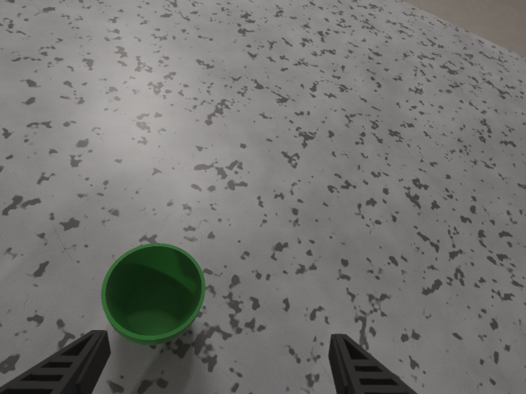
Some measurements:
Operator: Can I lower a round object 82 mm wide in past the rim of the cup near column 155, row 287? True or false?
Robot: false
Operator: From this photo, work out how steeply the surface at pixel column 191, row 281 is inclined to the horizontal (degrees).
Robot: 79°
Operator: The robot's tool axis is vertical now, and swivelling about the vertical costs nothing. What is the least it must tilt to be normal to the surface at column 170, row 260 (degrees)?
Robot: 82°
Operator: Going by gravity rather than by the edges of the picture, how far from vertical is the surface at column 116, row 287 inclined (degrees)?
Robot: 11°
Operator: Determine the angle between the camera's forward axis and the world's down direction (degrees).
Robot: 37°
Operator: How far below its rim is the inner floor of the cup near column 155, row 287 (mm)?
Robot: 35 mm
